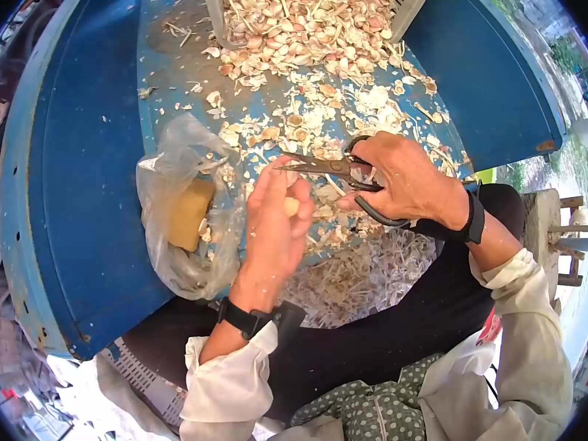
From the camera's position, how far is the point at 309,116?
13.36 inches

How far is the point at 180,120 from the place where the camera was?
0.729 feet

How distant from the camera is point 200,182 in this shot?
29.8 cm

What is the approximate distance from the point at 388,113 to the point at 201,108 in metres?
0.326

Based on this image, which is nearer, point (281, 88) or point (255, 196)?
point (255, 196)

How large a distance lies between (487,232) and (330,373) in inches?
11.32

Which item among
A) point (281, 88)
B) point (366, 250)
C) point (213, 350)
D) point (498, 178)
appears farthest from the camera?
point (498, 178)

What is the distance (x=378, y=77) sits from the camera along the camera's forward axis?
36.1cm

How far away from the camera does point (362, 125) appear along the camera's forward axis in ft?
1.133

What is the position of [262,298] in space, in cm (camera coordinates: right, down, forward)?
(-3.3, 8.1, 22.5)

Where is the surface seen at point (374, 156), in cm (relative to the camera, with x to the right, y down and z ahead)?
(8.5, -6.8, 22.4)

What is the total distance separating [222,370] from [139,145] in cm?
36.0

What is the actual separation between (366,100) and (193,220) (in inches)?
13.64

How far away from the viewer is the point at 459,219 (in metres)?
0.200

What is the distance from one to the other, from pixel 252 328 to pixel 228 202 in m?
0.180

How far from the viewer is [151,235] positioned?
21.3cm

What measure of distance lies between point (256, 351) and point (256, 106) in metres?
0.353

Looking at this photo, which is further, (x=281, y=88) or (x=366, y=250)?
(x=366, y=250)

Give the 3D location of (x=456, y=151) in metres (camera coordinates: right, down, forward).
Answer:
(0.339, -0.143, 0.364)

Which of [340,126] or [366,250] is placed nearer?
[340,126]

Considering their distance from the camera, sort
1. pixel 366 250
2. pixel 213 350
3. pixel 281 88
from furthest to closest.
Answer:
pixel 366 250
pixel 281 88
pixel 213 350

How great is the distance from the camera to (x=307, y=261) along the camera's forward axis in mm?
339

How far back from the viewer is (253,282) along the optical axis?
0.221 meters
